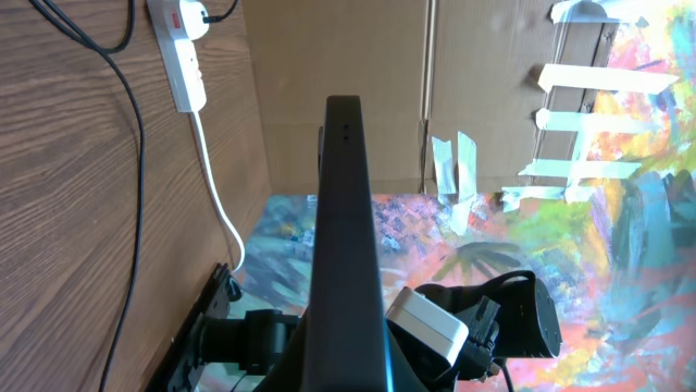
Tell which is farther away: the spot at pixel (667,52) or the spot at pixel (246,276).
spot at pixel (246,276)
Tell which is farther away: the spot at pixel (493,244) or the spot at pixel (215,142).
spot at pixel (493,244)
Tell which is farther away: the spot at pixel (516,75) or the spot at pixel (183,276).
spot at pixel (516,75)
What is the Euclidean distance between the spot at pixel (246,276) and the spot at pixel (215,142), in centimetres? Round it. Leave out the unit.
65
